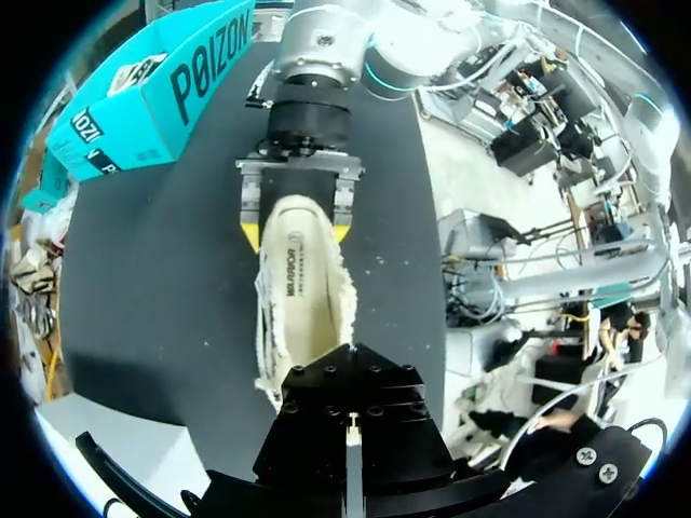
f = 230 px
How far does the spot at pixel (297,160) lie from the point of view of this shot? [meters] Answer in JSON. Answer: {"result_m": 0.21}
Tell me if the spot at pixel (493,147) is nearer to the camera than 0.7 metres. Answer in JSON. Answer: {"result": false}
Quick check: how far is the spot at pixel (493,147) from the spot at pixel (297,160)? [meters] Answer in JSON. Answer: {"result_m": 2.20}
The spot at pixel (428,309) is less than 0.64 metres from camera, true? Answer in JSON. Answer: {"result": true}
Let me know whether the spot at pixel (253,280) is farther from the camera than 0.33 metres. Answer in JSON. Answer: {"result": false}
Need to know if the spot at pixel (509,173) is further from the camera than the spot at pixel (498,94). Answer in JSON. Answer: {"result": true}
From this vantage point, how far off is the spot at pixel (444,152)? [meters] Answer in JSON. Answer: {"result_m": 1.50}
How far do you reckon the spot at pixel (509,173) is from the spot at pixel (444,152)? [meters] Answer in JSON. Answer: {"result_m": 1.05}
